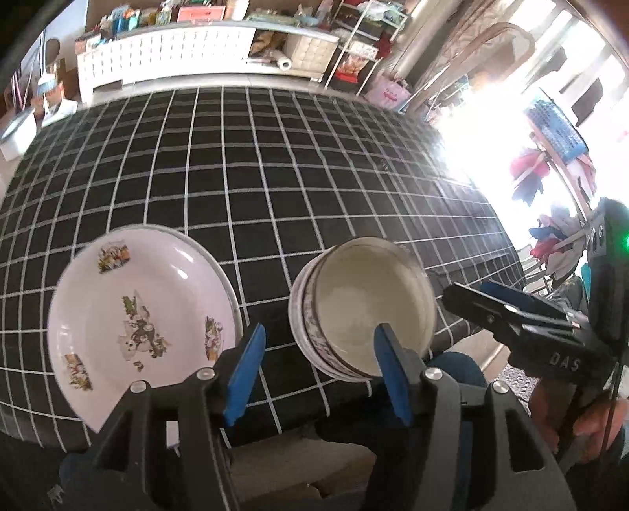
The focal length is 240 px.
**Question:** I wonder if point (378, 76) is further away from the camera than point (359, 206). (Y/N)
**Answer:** Y

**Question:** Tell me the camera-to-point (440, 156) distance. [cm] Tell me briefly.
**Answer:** 55.0 cm, roughly.

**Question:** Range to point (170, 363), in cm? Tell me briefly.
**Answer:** Depth: 15.4 cm.

